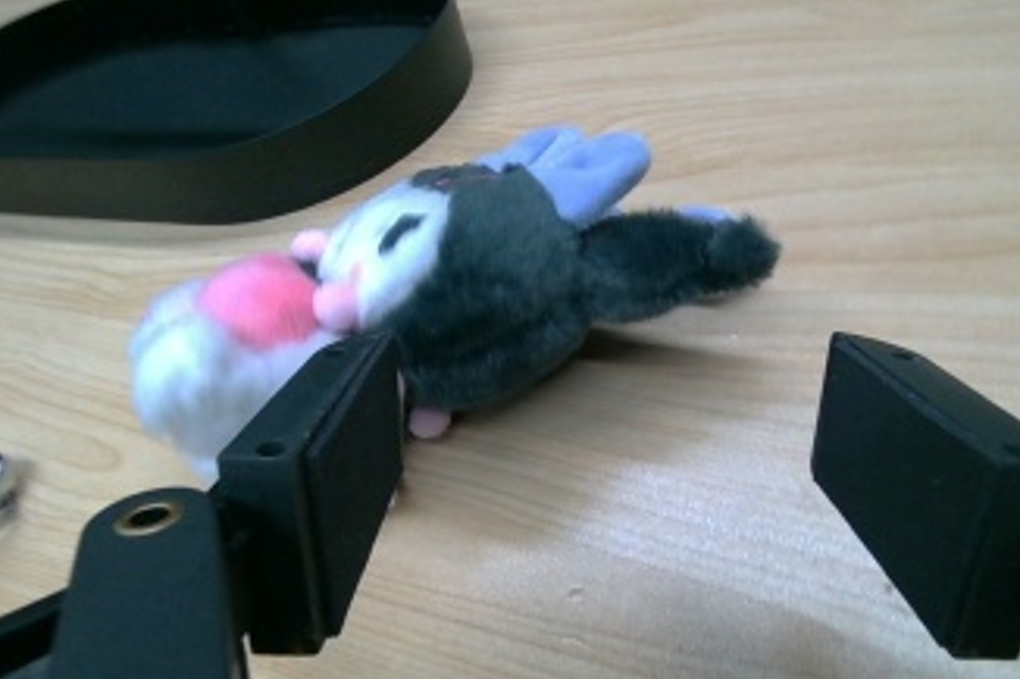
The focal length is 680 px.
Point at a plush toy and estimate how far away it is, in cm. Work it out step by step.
Position in the image: (492, 258)
Edges: (392, 189), (492, 401)
Span in the image = √((492 - 392)² + (401 - 189)²) = 234 px
True span ≈ 5.1 cm
Distance = focal length × true span / span in the image = 680 × 5.1 / 234 = 14.8 cm
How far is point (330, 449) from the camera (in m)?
0.07
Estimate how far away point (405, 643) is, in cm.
13.6
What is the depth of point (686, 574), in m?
0.13
